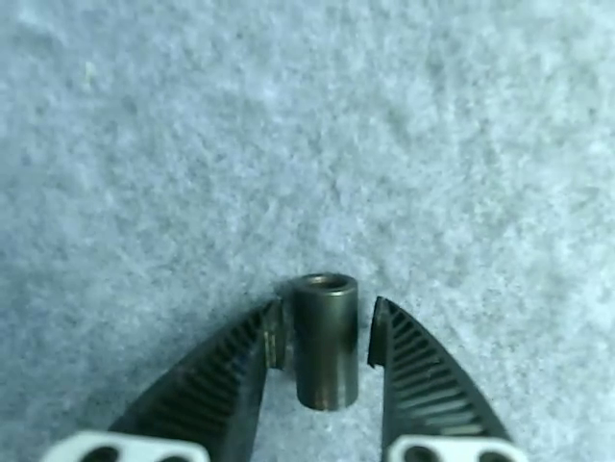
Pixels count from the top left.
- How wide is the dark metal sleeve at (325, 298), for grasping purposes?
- About 0.6 in, judging by the image.
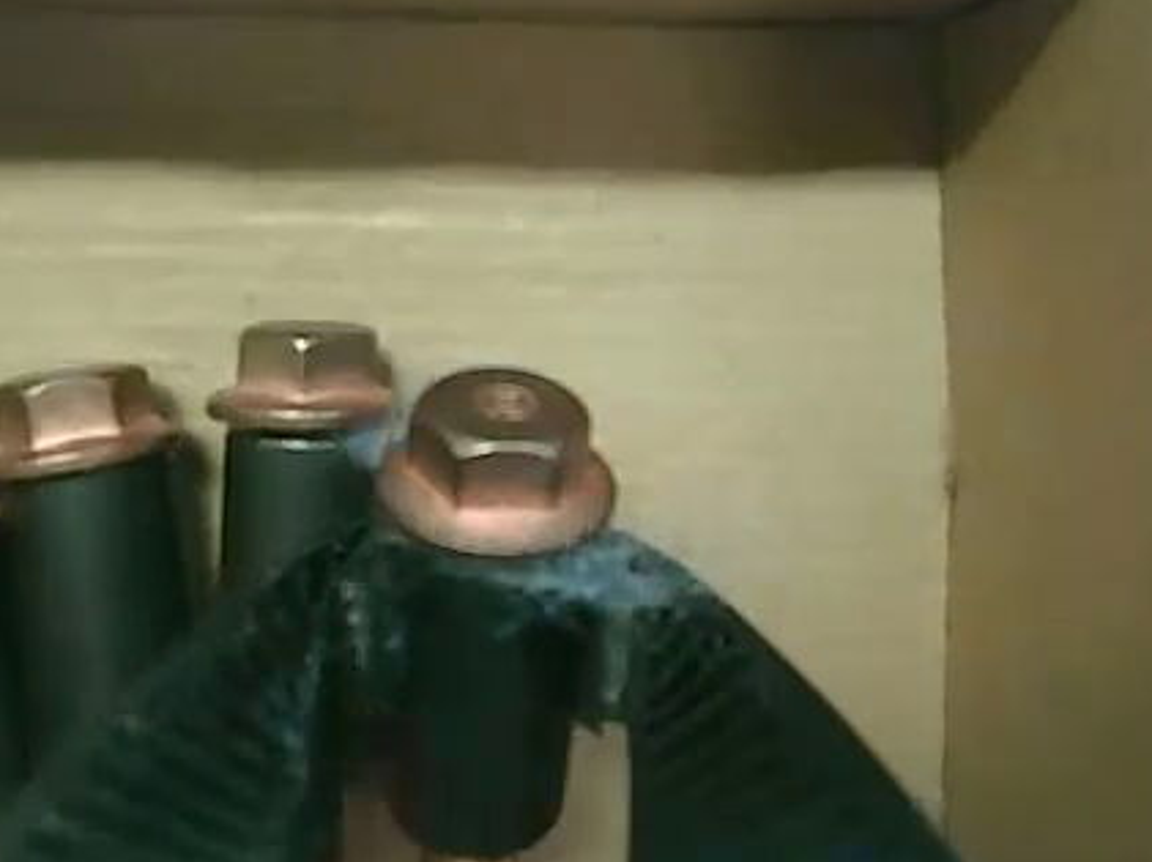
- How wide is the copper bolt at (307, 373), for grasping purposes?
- About 0.6 in, judging by the image.
